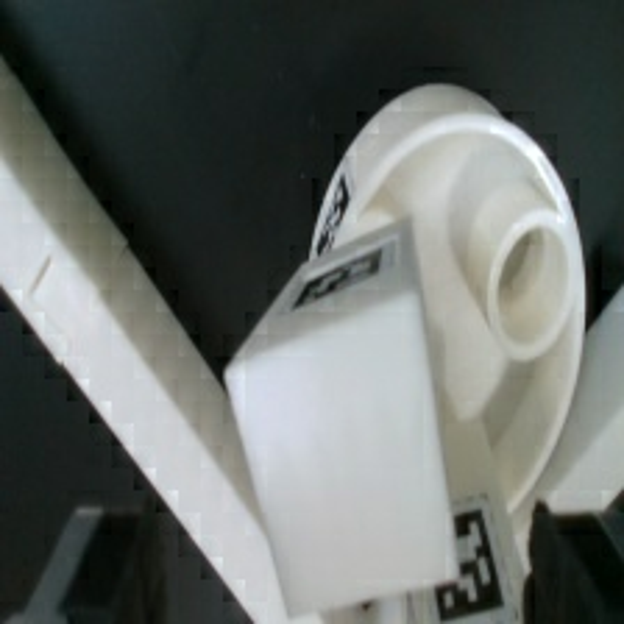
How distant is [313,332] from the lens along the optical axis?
77 millimetres

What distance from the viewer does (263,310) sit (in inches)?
7.33

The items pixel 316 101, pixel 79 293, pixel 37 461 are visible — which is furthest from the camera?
pixel 37 461

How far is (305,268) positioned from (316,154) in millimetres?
52

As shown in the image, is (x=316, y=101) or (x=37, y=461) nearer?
(x=316, y=101)

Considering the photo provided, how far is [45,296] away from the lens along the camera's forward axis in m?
0.146

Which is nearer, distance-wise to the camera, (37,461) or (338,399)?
(338,399)

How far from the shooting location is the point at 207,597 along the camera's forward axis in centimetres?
21.9

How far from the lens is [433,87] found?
0.167m

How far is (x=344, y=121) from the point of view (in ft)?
0.560

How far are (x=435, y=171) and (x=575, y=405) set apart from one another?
86mm

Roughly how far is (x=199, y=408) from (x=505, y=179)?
12.6 centimetres

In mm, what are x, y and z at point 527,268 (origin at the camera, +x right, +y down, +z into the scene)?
(86, -9, 179)

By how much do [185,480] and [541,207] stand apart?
139mm

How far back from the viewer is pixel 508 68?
170mm

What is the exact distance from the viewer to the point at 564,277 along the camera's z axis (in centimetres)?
16.0

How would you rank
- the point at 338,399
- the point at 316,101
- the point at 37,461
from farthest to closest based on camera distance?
the point at 37,461
the point at 316,101
the point at 338,399

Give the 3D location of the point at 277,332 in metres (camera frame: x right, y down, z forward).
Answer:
(-0.008, 0.003, 0.086)

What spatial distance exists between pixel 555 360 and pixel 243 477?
0.418 feet

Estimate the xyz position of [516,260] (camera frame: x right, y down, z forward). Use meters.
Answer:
(0.083, -0.011, 0.183)

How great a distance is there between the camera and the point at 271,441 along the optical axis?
0.267 ft

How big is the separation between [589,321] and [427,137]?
107 millimetres

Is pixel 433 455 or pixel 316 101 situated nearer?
pixel 433 455
